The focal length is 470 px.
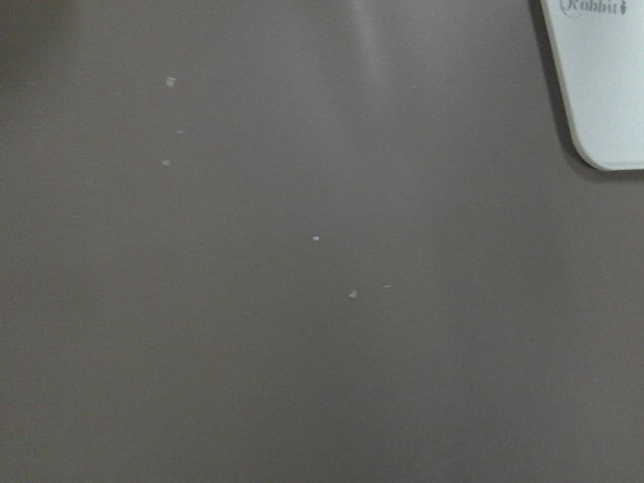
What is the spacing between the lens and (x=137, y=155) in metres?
0.32

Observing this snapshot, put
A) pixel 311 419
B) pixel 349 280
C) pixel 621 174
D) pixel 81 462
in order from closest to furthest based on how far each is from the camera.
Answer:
pixel 81 462, pixel 311 419, pixel 349 280, pixel 621 174

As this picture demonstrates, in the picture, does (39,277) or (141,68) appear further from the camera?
(141,68)

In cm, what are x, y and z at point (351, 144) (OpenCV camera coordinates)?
(2.3, -7.8, 36.7)

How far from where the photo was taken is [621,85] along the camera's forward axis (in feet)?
1.37

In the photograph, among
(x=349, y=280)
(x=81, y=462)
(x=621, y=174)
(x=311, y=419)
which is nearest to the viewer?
(x=81, y=462)

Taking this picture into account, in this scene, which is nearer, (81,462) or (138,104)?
(81,462)

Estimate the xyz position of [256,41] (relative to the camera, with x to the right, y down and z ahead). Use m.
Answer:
(-0.051, -0.156, 0.360)

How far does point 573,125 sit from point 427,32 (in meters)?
0.15

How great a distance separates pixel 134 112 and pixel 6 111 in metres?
0.08

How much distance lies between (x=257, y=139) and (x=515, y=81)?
240mm

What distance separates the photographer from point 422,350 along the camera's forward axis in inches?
13.98

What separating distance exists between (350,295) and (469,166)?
15.3 centimetres

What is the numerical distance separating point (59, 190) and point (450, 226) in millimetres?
284

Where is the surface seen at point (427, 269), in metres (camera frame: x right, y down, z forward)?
(0.082, 0.020, 0.367)

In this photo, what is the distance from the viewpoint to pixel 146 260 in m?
0.31

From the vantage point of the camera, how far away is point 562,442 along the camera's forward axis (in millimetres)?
363

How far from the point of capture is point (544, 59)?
427 millimetres

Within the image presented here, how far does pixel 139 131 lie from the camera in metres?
0.32

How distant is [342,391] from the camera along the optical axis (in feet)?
1.10

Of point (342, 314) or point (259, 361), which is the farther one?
point (342, 314)

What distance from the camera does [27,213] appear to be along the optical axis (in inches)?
11.44

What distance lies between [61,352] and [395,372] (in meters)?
0.22
